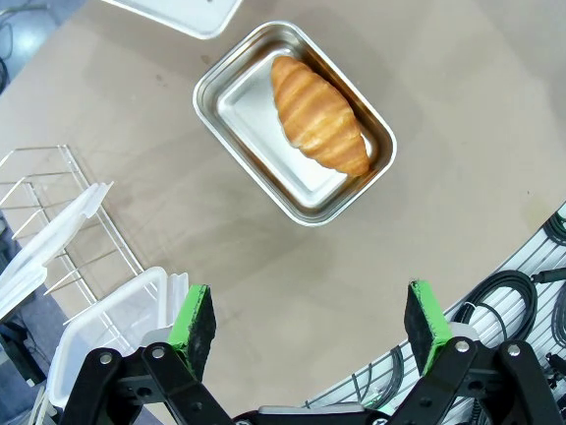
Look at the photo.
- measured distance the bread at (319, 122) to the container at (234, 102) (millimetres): 104
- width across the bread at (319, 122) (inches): 3
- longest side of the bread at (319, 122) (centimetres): 13
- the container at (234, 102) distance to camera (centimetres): 38
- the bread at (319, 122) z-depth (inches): 13
